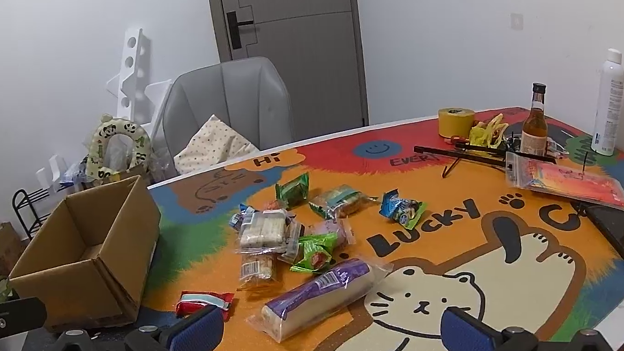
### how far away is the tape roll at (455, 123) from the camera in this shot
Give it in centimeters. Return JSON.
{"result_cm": 64.9}

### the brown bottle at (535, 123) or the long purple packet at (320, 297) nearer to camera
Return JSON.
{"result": "long purple packet"}

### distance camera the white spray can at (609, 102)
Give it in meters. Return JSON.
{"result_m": 0.502}

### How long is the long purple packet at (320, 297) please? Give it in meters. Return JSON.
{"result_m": 0.135}

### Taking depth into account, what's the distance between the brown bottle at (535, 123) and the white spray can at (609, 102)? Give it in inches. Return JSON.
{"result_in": 8.7}

